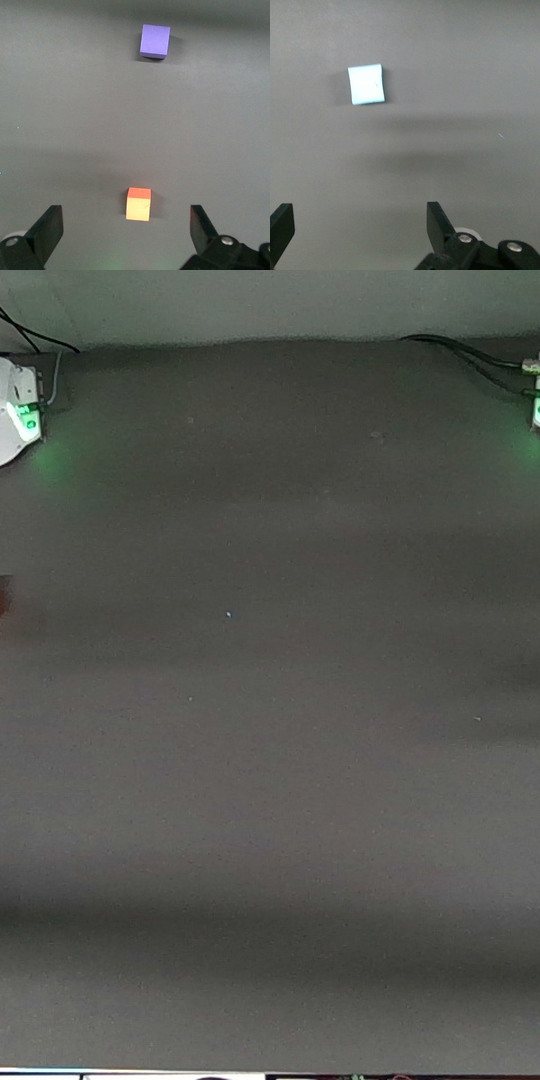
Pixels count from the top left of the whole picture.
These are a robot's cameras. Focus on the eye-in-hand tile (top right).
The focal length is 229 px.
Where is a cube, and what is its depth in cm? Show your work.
Position in the image: (366, 84)
Edge pixels: (364, 65), (369, 103)
Size in the image = sqrt((369 - 364)^2 + (103 - 65)^2) = 38 px
Actual size ≈ 6.6 cm
Depth = focal length * actual size / size in the image = 229 * 6.6 / 38 = 39.8 cm
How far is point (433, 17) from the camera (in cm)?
41.9
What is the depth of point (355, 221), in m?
0.534
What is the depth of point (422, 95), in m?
0.457
